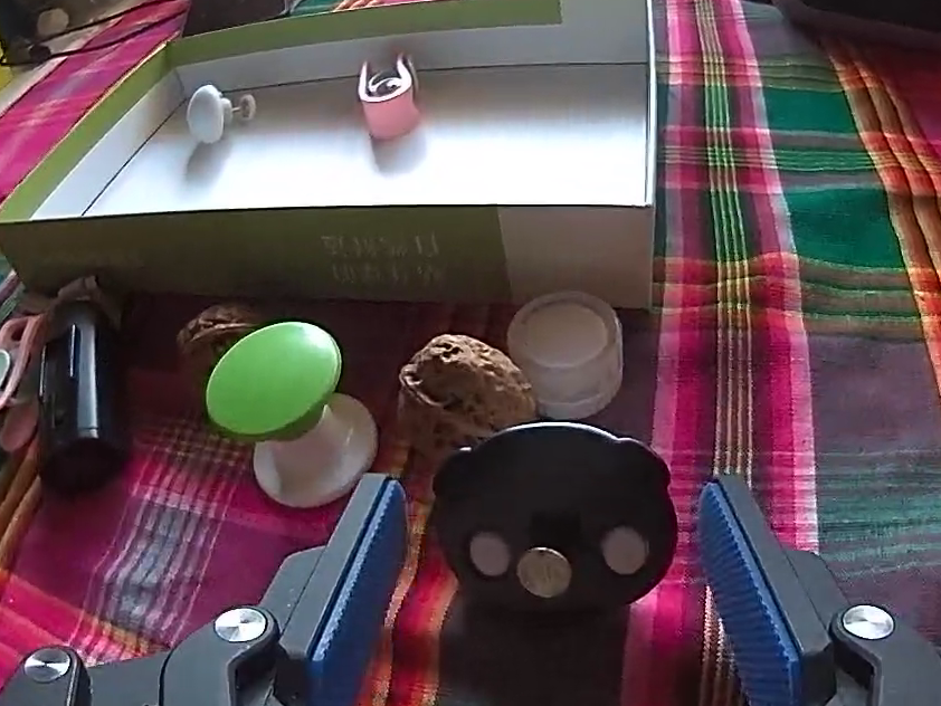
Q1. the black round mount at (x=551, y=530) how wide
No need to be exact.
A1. 2 in

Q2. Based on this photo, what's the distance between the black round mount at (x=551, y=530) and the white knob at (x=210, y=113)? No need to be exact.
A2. 9 in

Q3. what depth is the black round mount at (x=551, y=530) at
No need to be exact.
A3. 5 in

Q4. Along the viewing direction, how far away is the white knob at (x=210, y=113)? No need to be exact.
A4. 10 in

